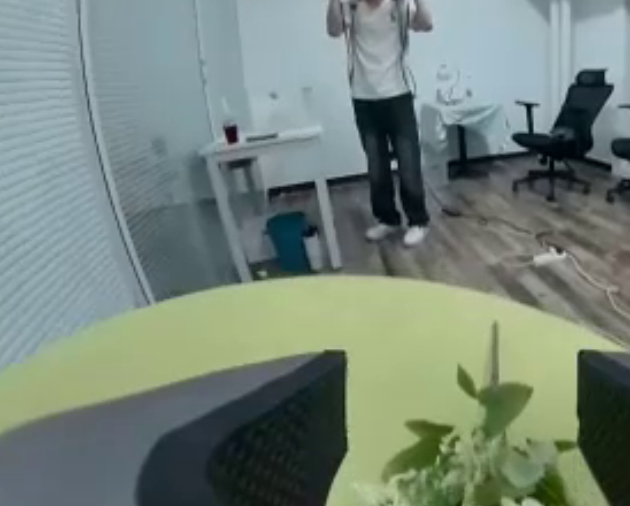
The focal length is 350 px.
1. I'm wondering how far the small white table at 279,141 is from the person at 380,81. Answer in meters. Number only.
0.60
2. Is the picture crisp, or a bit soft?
A bit soft and blurry.
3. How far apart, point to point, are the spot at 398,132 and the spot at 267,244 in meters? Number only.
0.99
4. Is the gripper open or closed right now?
It's open.
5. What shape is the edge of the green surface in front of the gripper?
Its far edge is a smooth, rounded curve.
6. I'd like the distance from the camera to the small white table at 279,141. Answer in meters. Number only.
1.66
